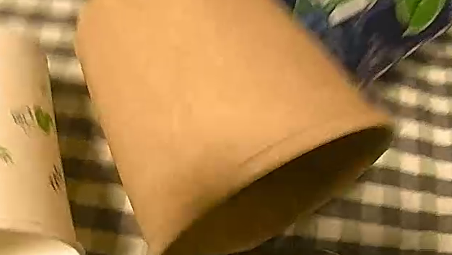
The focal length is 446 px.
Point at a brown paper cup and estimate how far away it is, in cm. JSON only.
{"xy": [219, 104], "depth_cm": 10.6}
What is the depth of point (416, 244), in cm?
18.6
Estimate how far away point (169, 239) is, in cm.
10.7
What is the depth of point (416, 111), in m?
0.21
